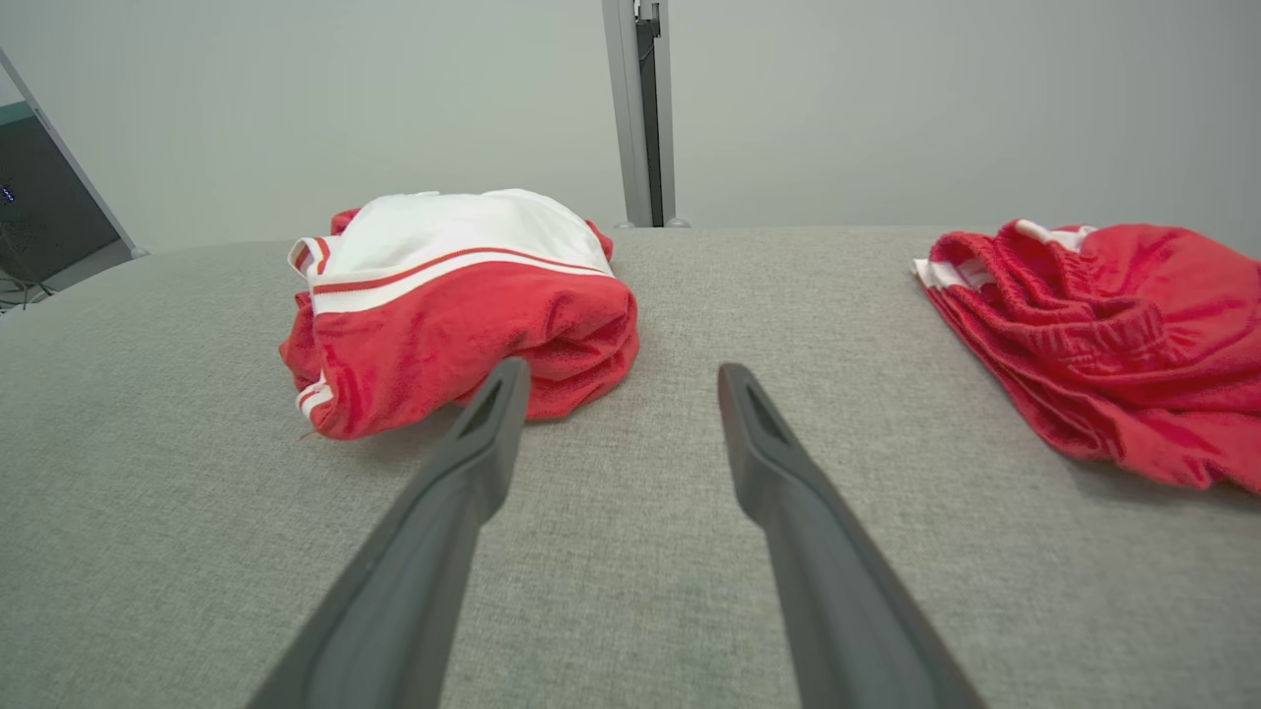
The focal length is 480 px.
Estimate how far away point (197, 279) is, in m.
0.408
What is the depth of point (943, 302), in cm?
24.8
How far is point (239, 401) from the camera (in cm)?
24.6
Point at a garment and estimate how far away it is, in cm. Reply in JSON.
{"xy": [461, 282], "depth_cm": 18.5}
